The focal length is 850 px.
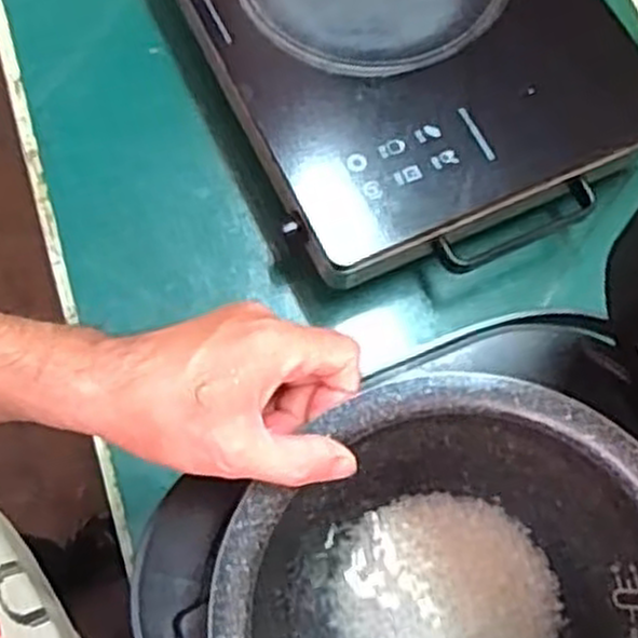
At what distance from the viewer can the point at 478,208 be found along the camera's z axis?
0.660 m

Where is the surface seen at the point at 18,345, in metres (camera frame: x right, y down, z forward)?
(-0.137, 0.013, 0.379)

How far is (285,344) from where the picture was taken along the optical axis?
1.278 ft

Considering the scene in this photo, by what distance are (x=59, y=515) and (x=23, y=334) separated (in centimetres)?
127.5

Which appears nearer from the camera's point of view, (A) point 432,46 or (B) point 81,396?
(B) point 81,396

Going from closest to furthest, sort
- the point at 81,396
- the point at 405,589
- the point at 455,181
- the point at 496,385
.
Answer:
the point at 81,396 < the point at 496,385 < the point at 405,589 < the point at 455,181

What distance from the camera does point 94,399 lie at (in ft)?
1.237

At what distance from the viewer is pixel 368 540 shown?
0.511 m

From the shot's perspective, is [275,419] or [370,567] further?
[370,567]

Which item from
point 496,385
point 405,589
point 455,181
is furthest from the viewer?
point 455,181

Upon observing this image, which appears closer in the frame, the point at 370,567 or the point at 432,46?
the point at 370,567

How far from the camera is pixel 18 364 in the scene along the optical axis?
0.374 metres

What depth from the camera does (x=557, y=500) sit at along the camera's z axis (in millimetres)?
499

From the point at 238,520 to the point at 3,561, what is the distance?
12.7cm

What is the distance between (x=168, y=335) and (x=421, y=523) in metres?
0.210

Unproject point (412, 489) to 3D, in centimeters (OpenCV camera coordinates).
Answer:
(5.7, 10.5, 52.0)

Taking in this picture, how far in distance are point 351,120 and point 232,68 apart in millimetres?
110

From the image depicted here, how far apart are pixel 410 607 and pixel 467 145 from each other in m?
0.356

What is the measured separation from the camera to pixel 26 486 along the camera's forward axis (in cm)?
154.9

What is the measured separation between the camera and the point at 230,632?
1.275ft

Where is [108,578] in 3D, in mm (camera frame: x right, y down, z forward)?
(-340, 419, 1343)

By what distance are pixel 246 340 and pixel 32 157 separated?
0.439 metres

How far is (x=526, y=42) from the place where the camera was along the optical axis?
0.702 m
